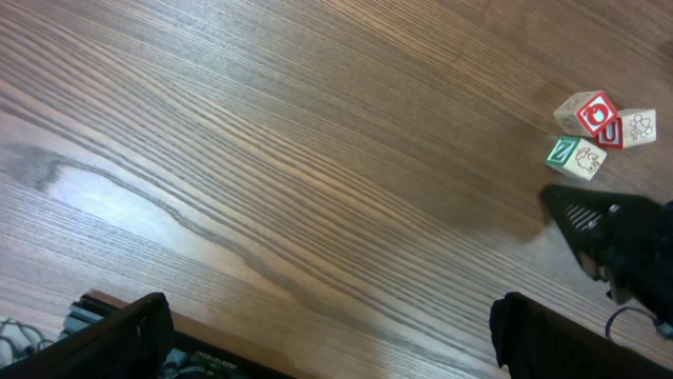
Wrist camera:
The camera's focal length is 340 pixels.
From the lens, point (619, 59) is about 12.4 inches away.
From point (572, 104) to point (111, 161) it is 16.9 inches.
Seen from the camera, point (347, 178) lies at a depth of 13.0 inches.
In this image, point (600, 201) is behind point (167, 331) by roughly 7.3 inches.
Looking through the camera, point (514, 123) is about 12.8 inches away.
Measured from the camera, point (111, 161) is 12.6 inches away.
